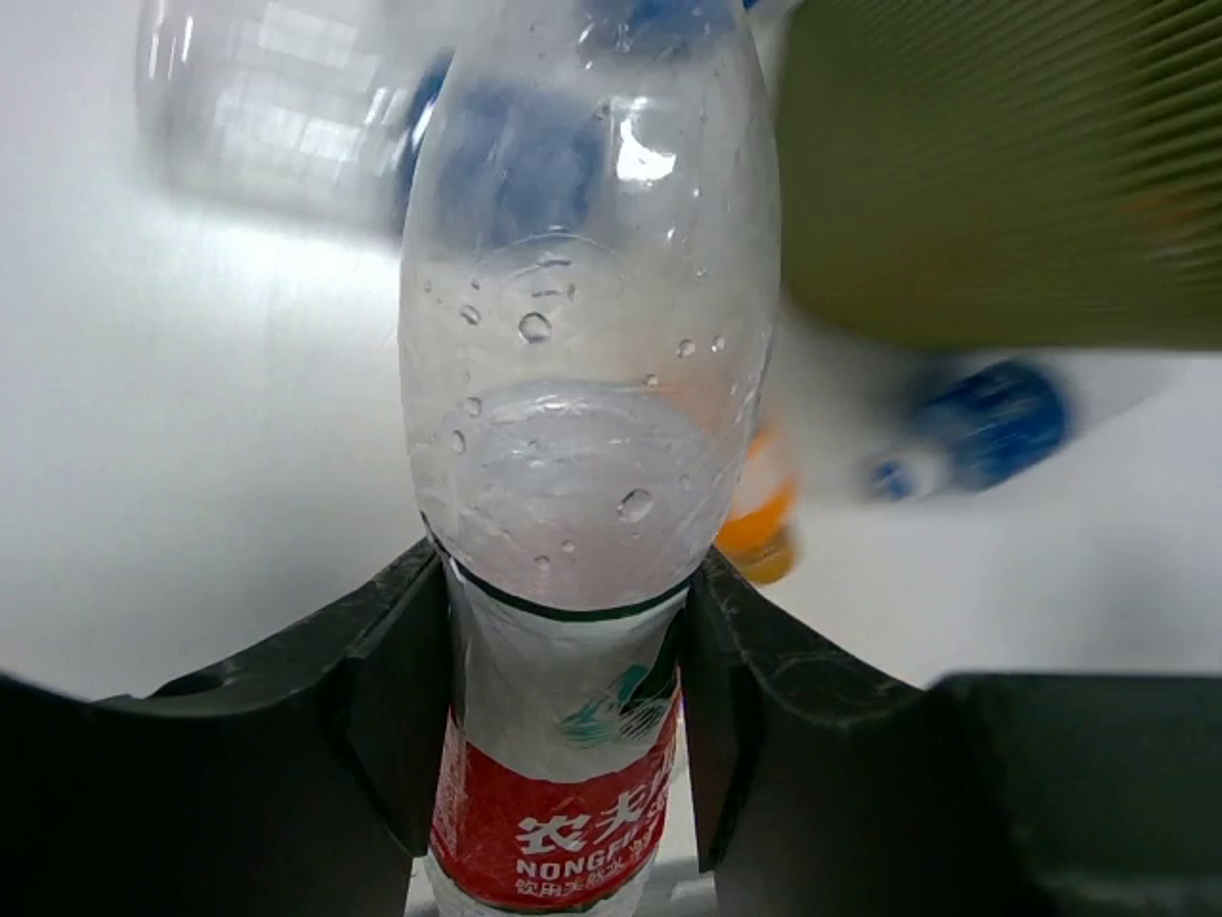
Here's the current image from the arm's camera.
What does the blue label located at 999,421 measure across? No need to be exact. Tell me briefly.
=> 7 cm
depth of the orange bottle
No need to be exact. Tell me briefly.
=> Looks like 35 cm.
